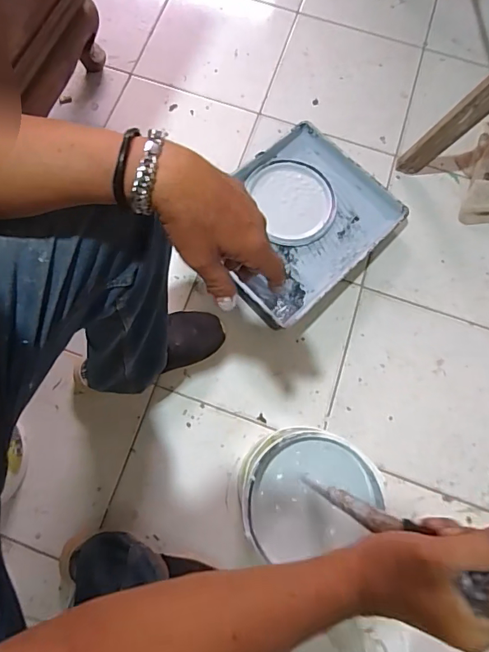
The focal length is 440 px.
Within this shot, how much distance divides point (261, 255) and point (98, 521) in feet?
1.960

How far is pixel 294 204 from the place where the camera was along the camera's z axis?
2.851ft

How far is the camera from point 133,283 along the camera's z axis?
0.433 metres

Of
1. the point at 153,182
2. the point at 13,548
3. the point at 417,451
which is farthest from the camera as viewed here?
the point at 417,451

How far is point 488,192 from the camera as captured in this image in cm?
92.1

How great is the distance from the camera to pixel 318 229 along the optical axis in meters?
0.861

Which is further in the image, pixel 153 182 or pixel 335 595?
pixel 335 595

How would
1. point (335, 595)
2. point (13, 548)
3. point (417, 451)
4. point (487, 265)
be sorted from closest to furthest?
point (335, 595)
point (13, 548)
point (417, 451)
point (487, 265)

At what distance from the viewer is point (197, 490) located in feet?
2.561

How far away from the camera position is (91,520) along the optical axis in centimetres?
74.9

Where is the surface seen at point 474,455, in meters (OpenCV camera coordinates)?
(0.382, 0.208, 0.825)

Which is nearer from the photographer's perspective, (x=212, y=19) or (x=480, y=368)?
(x=480, y=368)

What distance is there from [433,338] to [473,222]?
27.0 centimetres

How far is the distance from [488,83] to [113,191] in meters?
0.715

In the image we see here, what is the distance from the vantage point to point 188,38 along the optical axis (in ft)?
3.159

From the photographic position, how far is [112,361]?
633 millimetres

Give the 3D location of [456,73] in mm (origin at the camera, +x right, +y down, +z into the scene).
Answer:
(500, -610, 1030)

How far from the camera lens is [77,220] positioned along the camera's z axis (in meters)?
0.372

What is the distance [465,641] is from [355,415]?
49.5 cm

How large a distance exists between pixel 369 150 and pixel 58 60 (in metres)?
0.666

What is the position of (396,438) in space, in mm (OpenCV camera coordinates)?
(255, 183, 822)

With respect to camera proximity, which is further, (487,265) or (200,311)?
(487,265)

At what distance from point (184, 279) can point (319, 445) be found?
38.2 cm
